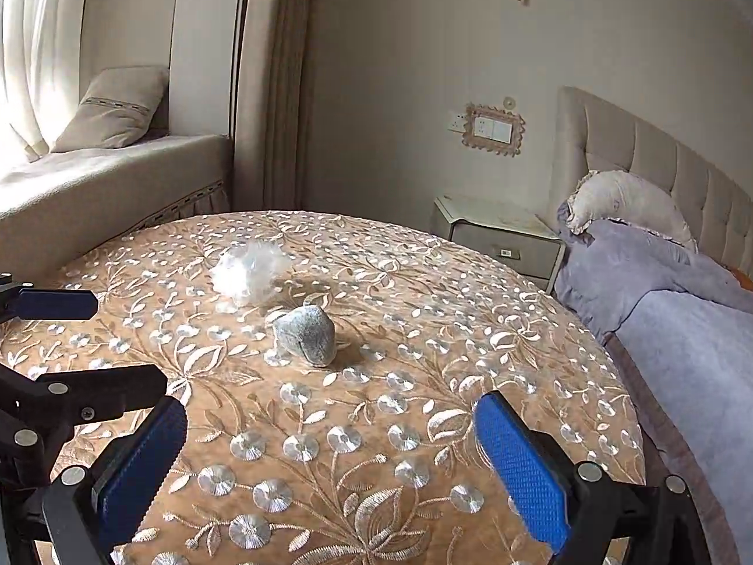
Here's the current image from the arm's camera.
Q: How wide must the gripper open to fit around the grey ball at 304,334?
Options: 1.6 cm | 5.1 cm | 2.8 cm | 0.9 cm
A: 5.1 cm
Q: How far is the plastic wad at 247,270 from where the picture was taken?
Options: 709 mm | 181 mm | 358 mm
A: 358 mm
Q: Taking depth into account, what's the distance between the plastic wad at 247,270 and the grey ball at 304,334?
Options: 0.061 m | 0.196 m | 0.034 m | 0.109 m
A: 0.109 m
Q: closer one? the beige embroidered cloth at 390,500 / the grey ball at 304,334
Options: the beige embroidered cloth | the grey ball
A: the beige embroidered cloth
